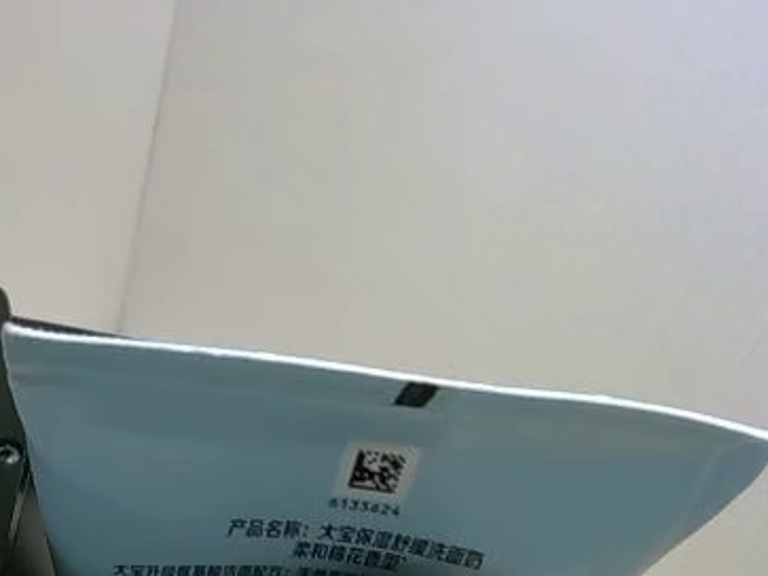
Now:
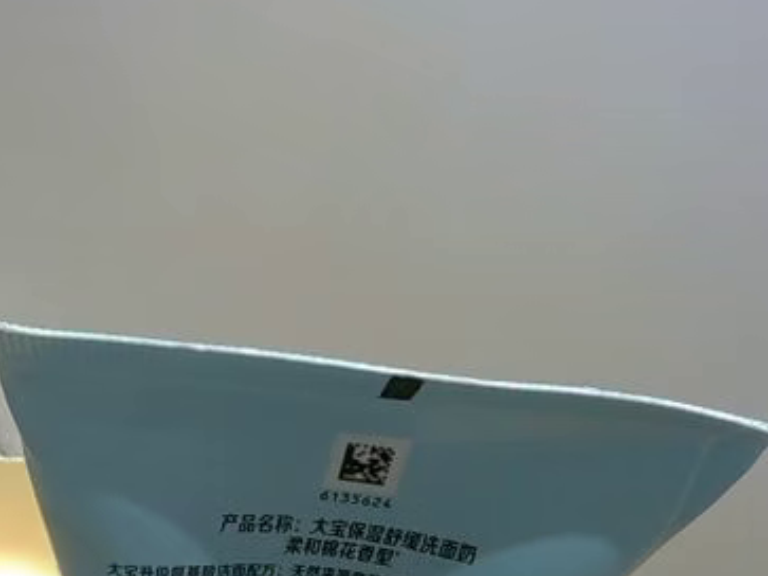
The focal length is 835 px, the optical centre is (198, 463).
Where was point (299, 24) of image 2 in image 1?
[667, 148]
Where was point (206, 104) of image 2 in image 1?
[547, 226]
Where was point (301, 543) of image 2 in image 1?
moved
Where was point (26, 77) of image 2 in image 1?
[346, 195]
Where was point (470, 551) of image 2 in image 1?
on the gripper
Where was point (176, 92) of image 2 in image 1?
[513, 213]
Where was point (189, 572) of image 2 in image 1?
moved
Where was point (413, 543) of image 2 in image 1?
on the gripper
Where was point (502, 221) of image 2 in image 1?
out of view
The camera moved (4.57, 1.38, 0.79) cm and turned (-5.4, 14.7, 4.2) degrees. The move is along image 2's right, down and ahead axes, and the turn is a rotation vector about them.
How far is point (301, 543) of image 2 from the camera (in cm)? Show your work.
Same point in image 1: it moved, so can't triangulate
Depth by eye ≈ 9.0 cm
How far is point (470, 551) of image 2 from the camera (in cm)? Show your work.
Same point in image 1: it moves with the camera, so can't triangulate
Depth by eye ≈ 8.9 cm
